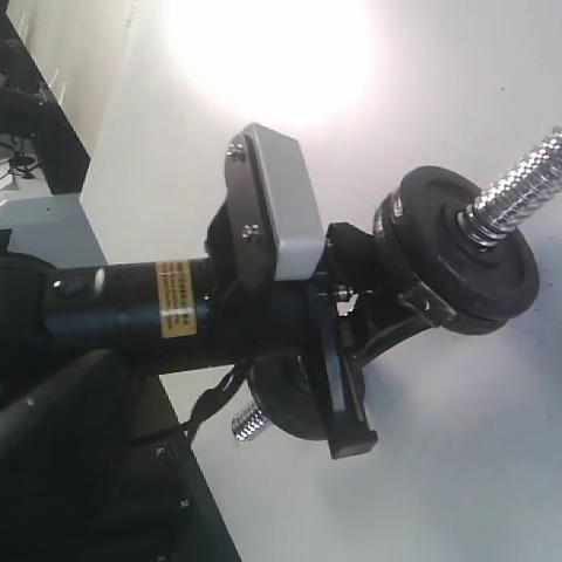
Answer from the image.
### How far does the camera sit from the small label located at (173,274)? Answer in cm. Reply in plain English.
Maybe 27.2 cm.

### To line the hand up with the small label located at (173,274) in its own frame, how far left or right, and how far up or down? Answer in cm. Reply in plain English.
Move the gripper 7.8 cm left and 3.1 cm down.

